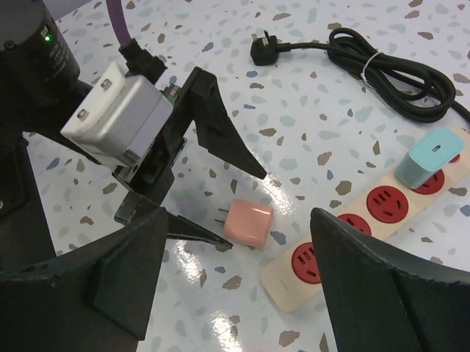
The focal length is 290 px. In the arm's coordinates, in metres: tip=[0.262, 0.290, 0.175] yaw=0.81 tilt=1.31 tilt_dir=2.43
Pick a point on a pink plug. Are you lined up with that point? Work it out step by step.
Pink plug: at (247, 226)
Spot straight below the gripper: (268, 264)
Gap right in the image ≈ -0.017 m
Gap up in the image ≈ 0.032 m
Image right, in the arm's axes = (cos(yaw), sin(yaw)) = (cos(0.81), sin(0.81)) = (0.689, 0.724)
Image up, in the arm's axes = (-sin(yaw), cos(yaw)) = (-0.724, 0.689)
Move = gap right · image right + gap up · image up = -0.017 · (0.689, 0.724) + 0.032 · (-0.724, 0.689) = (-0.035, 0.010) m
Goal = tip + move = (0.262, 0.290) + (-0.035, 0.010) = (0.227, 0.300) m
Length of the move = √((-0.035)² + 0.010²) = 0.036 m
Lined up (within 0.02 m)? 0.036 ≥ 0.02, so no
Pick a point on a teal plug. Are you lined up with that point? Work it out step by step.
Teal plug: at (441, 146)
Spot straight below the gripper: (268, 264)
Gap right in the image ≈ 0.153 m
Gap up in the image ≈ 0.078 m
Image right, in the arm's axes = (cos(yaw), sin(yaw)) = (cos(0.81), sin(0.81)) = (0.689, 0.724)
Image up, in the arm's axes = (-sin(yaw), cos(yaw)) = (-0.724, 0.689)
Move = gap right · image right + gap up · image up = 0.153 · (0.689, 0.724) + 0.078 · (-0.724, 0.689) = (0.049, 0.165) m
Goal = tip + move = (0.262, 0.290) + (0.049, 0.165) = (0.311, 0.455) m
Length of the move = √(0.049² + 0.165²) = 0.172 m
Lined up (within 0.02 m)? 0.172 ≥ 0.02, so no
